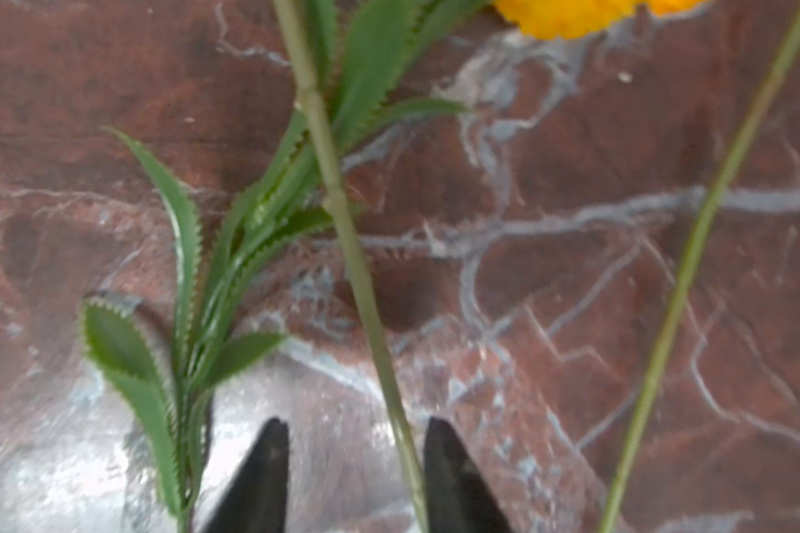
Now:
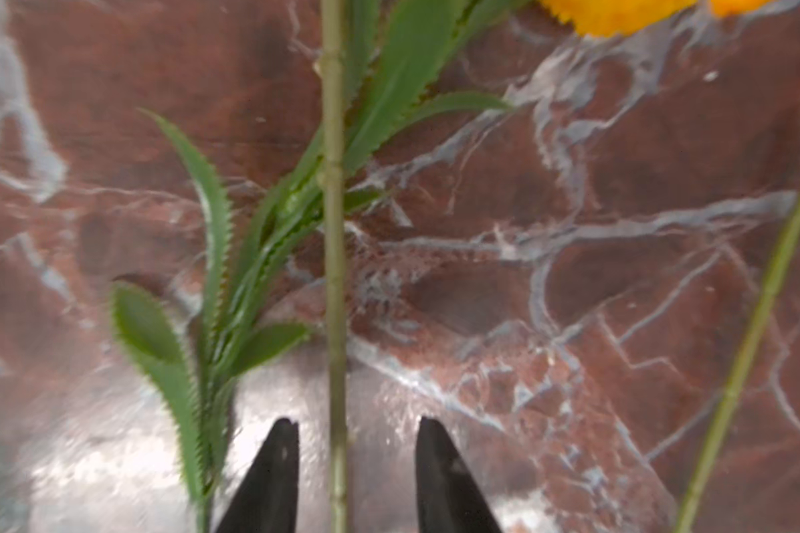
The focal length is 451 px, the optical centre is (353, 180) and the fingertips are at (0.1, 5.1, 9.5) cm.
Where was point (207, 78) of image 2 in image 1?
[134, 79]
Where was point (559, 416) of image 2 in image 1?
[492, 408]
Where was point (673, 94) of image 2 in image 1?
[591, 95]
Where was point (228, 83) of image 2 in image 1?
[156, 84]
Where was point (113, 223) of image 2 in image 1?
[40, 225]
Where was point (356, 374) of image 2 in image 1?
[292, 372]
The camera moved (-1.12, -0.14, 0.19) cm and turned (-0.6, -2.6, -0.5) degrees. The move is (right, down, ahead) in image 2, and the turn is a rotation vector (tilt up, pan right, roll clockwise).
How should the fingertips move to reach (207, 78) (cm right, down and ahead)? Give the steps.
Match in image 1: (134, 79)
Lens distortion: small
With the camera's turn undone = (134, 79) rotated by (0.6, 2.6, 0.5) degrees = (159, 74)
Shift in x = 159 - 207 = -48 px
Pixels from centre = 159 - 353 = -194 px
Depth = (focal length × move right - pixels from centre × move ahead) / shift = (451 × (-1.12) - (-194) × 0.19) / (-48) = (-505.12 - (-36.86)) / (-48) = -468.26 / (-48) = 9.8 cm
Right of the camera = (x - centre x) × depth / focal length = (207 - 353) × 9.8 / 451 = -3.2 cm
Down from the camera = (y - centre y) × depth / focal length = (78 - 180) × 9.8 / 451 = -2.2 cm
From the fingertips = (right, down, depth) - fingertips = (-3.2, -2.2, 9.8) - (0.1, 5.1, 9.5) = (-3.3, -7.3, 0.3) cm
Would closing now pinch that exact spot? no
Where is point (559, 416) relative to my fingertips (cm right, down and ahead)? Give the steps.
Match in image 1: (492, 408)
Lens distortion: small
With the camera's turn undone = (492, 408) rotated by (0.6, 2.6, 0.5) degrees = (512, 407)
Shift in x = 512 - 559 = -47 px
Pixels from centre = 512 - 353 = 159 px
Depth = (focal length × move right - pixels from centre × move ahead) / shift = (451 × (-1.12) - 159 × 0.19) / (-47) = (-505.12 - 30.21) / (-47) = -535.33 / (-47) = 11.4 cm
Right of the camera ≈ 5.2 cm
Down from the camera ≈ 5.6 cm
From the fingertips = (right, down, depth) - fingertips = (5.2, 5.6, 11.4) - (0.1, 5.1, 9.5) = (5.1, 0.5, 1.9) cm
Would closing now pinch that exact spot? no
